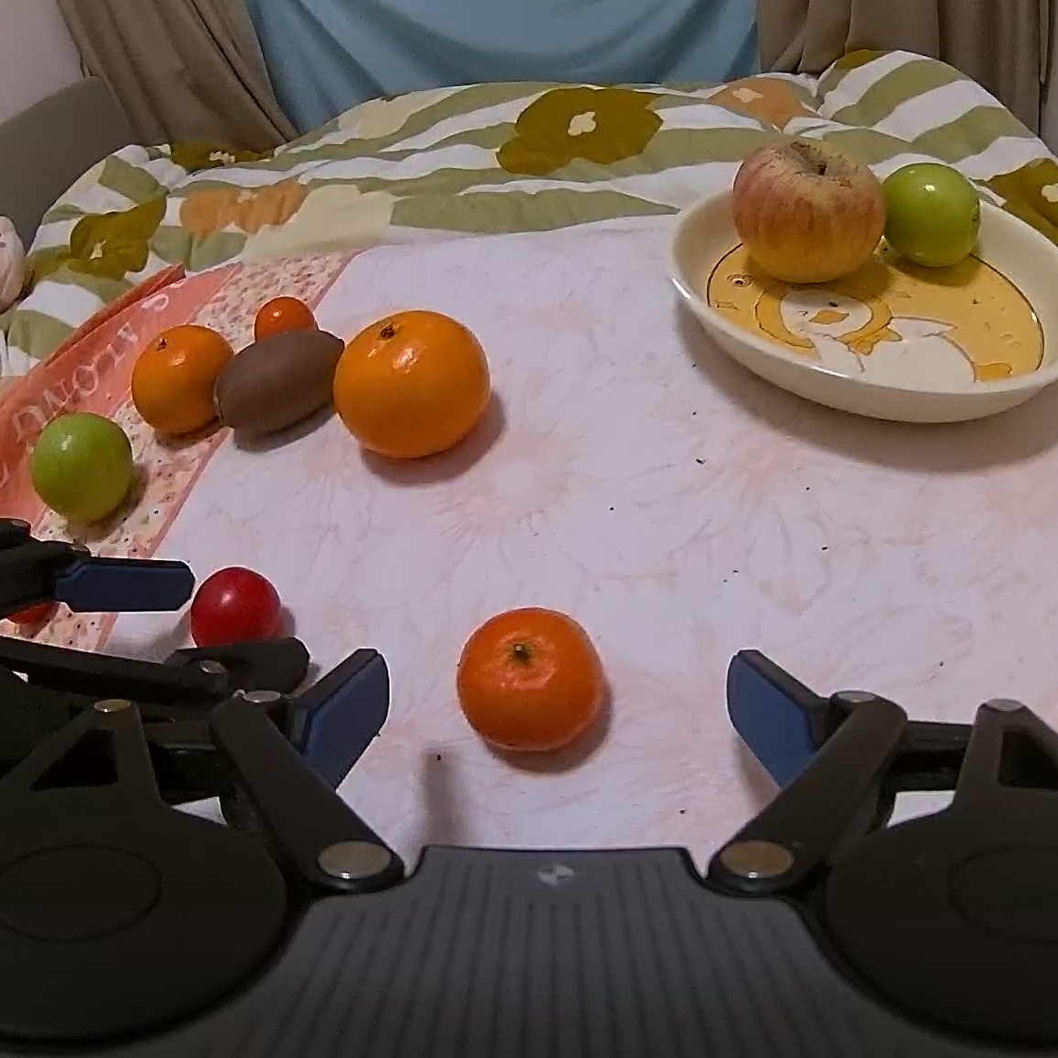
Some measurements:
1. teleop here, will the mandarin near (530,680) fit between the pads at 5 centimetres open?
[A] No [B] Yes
[B] Yes
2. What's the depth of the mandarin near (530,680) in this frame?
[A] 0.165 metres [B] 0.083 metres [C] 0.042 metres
[A] 0.165 metres
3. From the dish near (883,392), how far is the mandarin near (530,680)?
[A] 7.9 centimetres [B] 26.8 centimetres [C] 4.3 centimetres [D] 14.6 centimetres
[D] 14.6 centimetres
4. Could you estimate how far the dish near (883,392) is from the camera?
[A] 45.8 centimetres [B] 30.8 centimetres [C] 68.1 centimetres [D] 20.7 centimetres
[D] 20.7 centimetres
